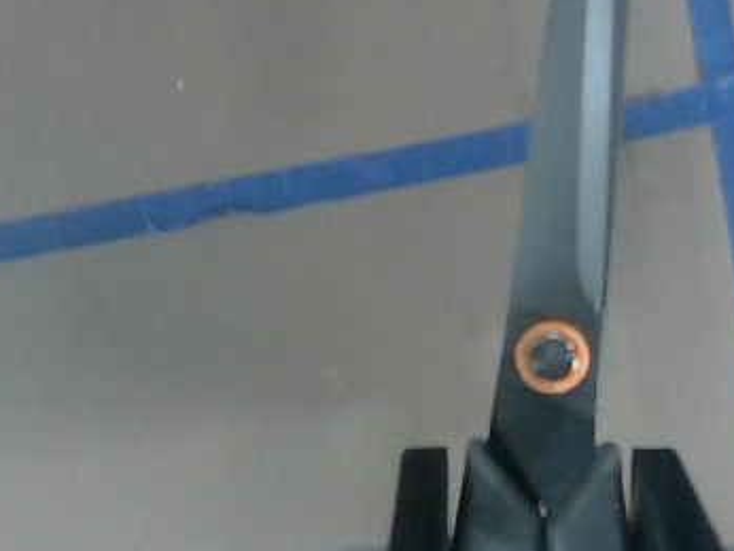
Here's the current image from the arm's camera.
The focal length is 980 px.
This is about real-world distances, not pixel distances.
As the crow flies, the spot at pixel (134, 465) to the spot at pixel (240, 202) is 0.08 metres.
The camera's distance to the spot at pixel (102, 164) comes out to 0.25 metres.
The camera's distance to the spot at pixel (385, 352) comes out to 0.26 metres.
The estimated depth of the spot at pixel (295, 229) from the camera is 0.25 metres.
